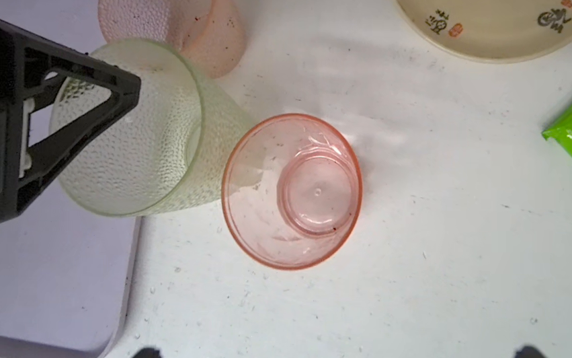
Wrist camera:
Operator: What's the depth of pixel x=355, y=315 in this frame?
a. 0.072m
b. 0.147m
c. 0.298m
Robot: c
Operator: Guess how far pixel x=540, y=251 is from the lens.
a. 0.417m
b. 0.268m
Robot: b
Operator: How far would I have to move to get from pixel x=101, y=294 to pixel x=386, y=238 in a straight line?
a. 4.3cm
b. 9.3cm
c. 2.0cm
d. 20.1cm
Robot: d
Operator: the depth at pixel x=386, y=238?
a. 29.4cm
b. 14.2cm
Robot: a
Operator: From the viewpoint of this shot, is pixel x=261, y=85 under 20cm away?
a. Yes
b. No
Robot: b
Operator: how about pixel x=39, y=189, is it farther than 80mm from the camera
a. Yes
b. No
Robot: a
